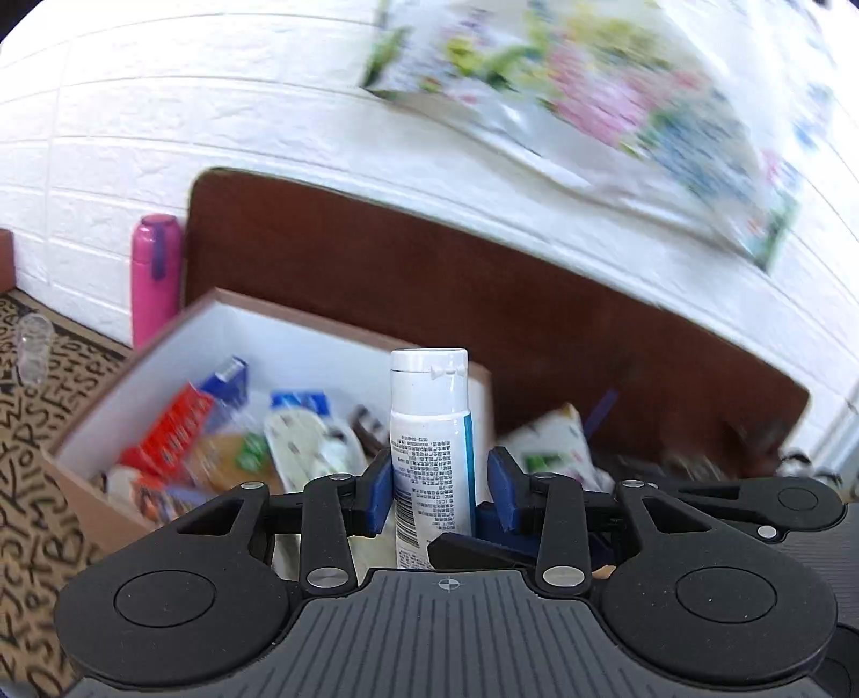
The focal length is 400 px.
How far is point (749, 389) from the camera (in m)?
0.422
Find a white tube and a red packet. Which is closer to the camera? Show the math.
White tube: at (431, 430), depth ≈ 13.1 cm
Red packet: at (167, 435), depth ≈ 26.5 cm
Compare the depths: 13.1 < 26.5
Closer to the camera: white tube
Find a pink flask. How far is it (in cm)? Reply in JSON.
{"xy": [156, 280], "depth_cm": 33.6}
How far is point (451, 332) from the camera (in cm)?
40.5
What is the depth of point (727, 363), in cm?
40.5
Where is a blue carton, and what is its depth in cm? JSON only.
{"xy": [228, 379], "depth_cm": 37.1}
